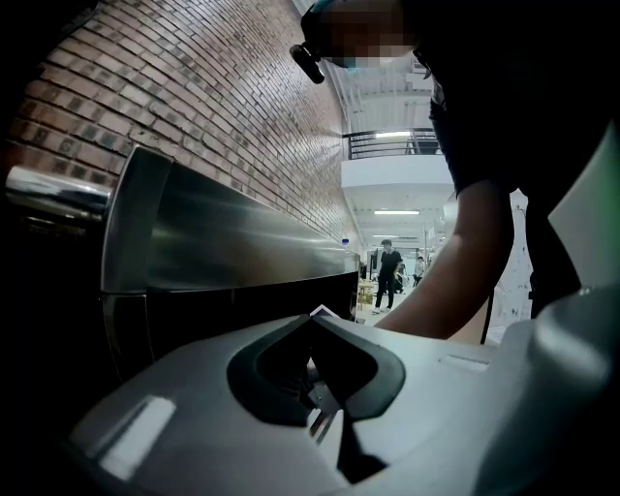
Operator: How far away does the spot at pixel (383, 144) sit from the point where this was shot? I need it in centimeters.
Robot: 260.5 cm
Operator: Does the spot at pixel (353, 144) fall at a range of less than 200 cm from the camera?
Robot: nope
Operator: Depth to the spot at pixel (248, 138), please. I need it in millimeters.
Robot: 633 mm
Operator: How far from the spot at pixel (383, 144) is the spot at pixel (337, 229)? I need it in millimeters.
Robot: 2227 mm
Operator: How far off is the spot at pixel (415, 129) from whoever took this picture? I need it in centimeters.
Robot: 224.1 cm
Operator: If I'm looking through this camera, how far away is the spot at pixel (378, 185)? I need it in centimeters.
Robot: 241.1 cm
